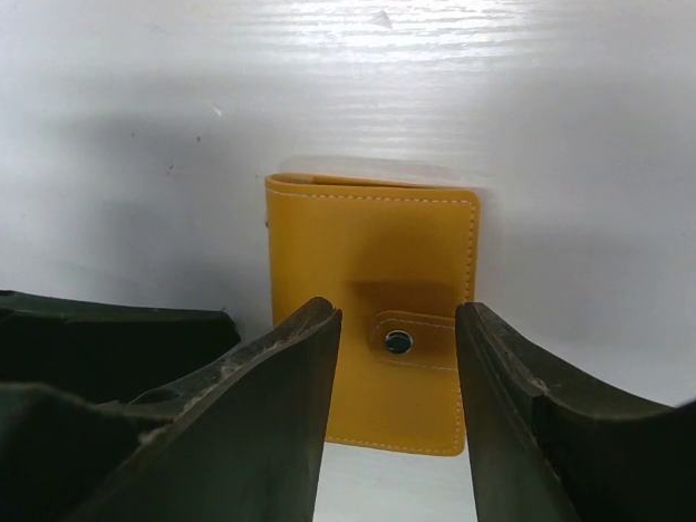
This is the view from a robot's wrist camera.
hand lined up w/ the card holder at [373, 240] to within 0.02 m? True or false?
=> true
Still short of the card holder at [373, 240] after the jaws advance 0.06 m straight ahead? True or false?
=> false
